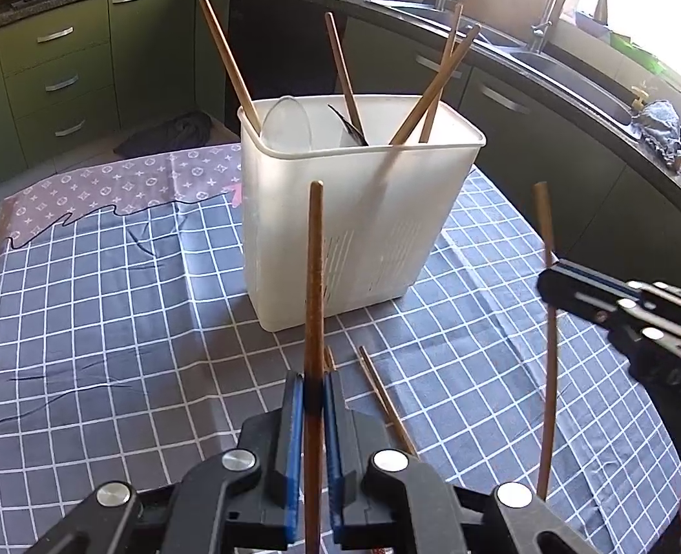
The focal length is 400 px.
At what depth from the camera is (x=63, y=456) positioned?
19.4 cm

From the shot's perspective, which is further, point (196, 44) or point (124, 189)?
point (196, 44)

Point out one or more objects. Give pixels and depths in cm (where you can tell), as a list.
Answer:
- checked tablecloth [108,302]: 27.9 cm
- dark chopstick [314,277]
- white utensil holder [352,225]: 23.0 cm

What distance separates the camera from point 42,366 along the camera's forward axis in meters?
0.230

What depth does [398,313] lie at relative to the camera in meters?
0.327

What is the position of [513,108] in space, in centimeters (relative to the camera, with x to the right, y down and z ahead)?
(38.0, -36.5, 75.2)

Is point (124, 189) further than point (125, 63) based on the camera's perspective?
No

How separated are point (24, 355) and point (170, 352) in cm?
12.5

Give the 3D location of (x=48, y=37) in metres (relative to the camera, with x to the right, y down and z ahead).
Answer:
(-1.054, -0.907, 0.967)

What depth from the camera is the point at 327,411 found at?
0.323 ft

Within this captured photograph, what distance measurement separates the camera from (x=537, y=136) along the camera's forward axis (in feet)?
2.459

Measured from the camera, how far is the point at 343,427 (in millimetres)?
90

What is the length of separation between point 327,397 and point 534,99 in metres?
0.842

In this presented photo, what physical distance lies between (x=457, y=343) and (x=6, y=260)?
0.421 metres

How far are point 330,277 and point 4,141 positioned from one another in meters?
1.651

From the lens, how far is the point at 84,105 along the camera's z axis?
1296 millimetres

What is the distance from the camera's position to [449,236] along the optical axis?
1.337ft

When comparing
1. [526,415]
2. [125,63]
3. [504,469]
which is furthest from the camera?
[125,63]
